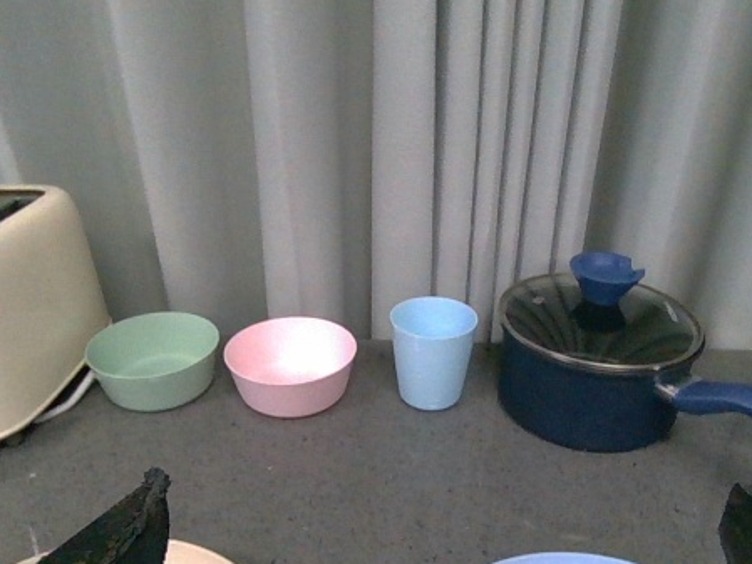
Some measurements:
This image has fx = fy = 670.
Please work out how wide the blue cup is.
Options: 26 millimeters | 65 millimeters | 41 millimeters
65 millimeters
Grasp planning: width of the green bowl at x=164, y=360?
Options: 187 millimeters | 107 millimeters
107 millimeters
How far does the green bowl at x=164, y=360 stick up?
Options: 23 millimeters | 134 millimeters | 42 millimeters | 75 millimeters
42 millimeters
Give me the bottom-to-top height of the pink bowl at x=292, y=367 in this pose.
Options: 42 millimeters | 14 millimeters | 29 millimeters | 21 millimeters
42 millimeters
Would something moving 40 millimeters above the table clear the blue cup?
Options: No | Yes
No
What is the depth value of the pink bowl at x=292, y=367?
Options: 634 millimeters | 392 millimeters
634 millimeters
